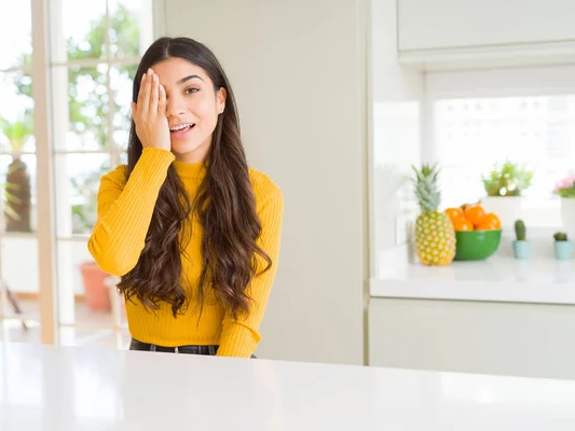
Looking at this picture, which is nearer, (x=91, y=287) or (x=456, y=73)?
(x=456, y=73)

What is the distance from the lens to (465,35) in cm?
248

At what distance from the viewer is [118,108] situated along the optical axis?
9.05 metres

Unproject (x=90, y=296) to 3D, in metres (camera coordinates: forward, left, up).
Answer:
(9.21, 2.48, -1.02)

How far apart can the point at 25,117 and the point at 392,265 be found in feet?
25.0

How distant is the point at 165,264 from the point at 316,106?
936mm

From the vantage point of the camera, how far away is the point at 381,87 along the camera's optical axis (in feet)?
7.94

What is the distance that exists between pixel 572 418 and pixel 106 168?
28.8ft

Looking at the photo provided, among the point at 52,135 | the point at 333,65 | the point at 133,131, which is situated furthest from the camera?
the point at 52,135

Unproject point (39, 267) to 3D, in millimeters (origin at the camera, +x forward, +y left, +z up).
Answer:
(2934, 993, -210)

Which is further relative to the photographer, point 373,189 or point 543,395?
point 373,189

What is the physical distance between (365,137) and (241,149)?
0.70m

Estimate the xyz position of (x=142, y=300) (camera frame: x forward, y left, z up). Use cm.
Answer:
(163, 32, -19)

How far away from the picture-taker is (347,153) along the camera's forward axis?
2.33m

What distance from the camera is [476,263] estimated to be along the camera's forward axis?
9.07ft

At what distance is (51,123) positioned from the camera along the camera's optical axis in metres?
2.85

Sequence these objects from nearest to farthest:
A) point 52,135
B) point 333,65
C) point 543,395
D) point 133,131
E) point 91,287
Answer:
point 543,395, point 133,131, point 333,65, point 52,135, point 91,287

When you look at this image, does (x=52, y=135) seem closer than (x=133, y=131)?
No

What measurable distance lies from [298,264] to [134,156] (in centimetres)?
82

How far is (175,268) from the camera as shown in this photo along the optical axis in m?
1.62

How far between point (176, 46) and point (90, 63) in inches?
53.6

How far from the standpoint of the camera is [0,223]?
10.9 ft

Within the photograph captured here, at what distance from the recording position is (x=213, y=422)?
2.65 feet
